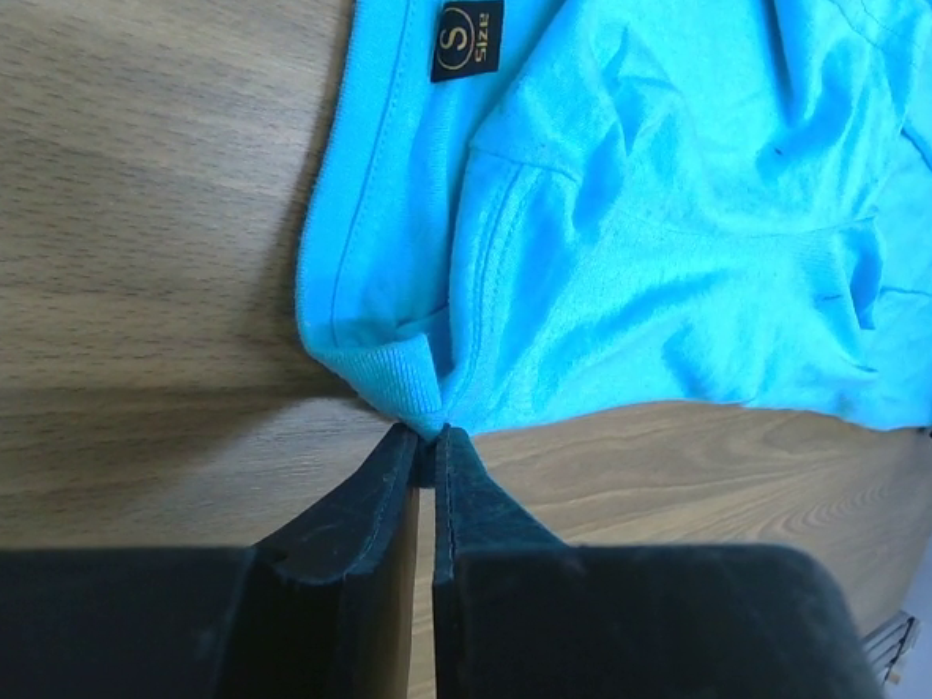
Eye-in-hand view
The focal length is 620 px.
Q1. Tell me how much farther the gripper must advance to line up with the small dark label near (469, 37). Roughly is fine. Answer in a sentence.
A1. The small dark label near (469, 37) lies ahead of the gripper tips, along the gripper axis, by 7 centimeters.

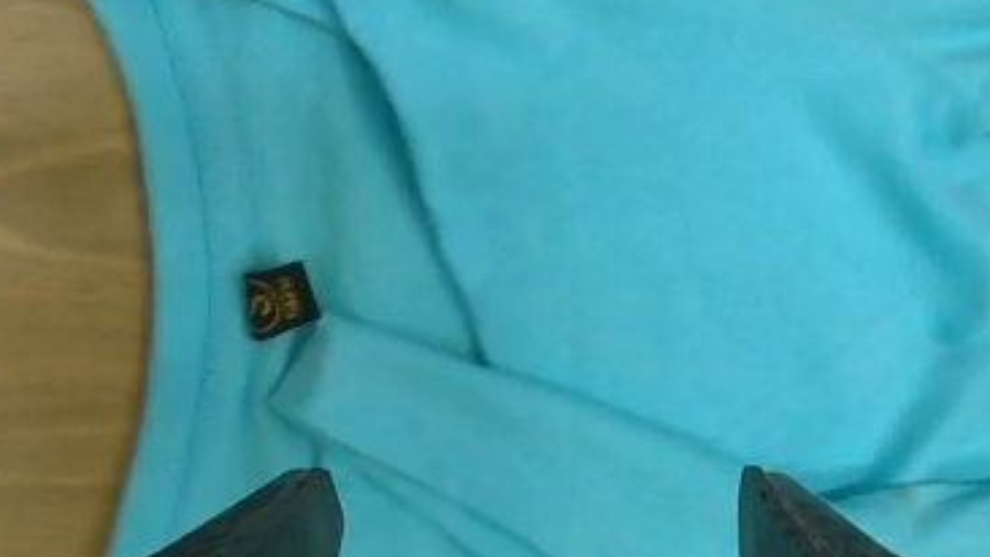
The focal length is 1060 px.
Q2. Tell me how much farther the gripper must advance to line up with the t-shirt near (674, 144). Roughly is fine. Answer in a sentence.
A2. The t-shirt near (674, 144) lies ahead of the gripper tips, along the gripper axis, by 15 centimeters.

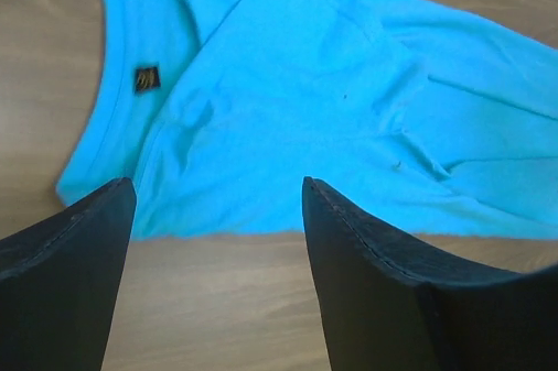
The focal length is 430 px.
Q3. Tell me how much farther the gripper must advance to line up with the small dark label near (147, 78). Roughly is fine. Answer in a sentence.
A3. The small dark label near (147, 78) lies ahead of the gripper tips, along the gripper axis, by 12 centimeters.

